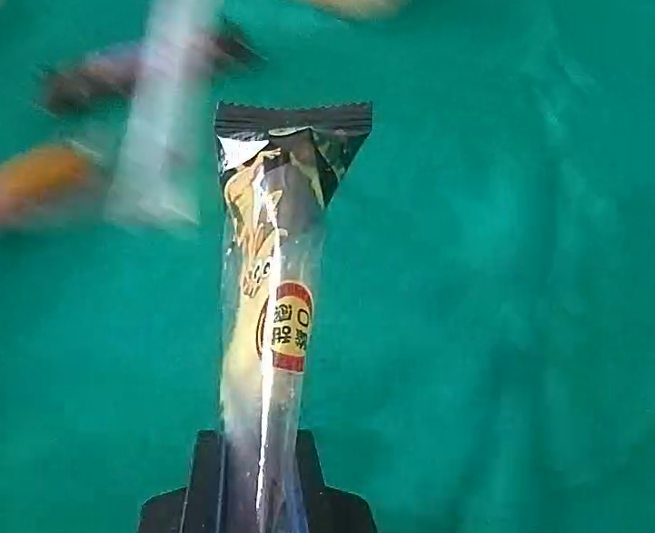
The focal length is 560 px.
point (159, 515) depth from viewpoint (inches) = 3
point (97, 508) depth from viewpoint (inches) = 7
point (572, 518) depth from viewpoint (inches) = 6
point (652, 139) depth from viewpoint (inches) = 8
point (289, 451) depth from viewpoint (inches) = 4
point (513, 226) depth from viewpoint (inches) = 8
